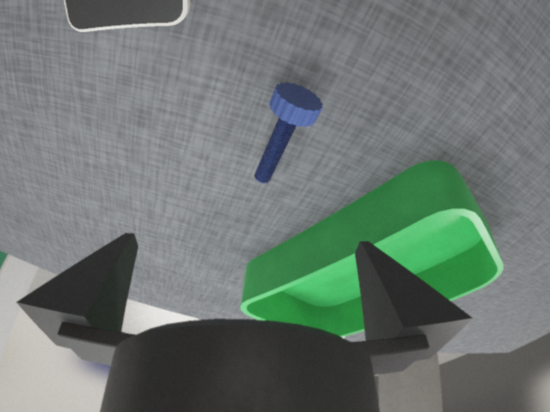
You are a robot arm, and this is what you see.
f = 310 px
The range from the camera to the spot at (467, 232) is 10in.
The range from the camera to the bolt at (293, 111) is 6in.
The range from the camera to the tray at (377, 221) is 8in.
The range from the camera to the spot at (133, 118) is 8in.
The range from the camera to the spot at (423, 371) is 73in.
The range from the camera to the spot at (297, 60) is 6in.
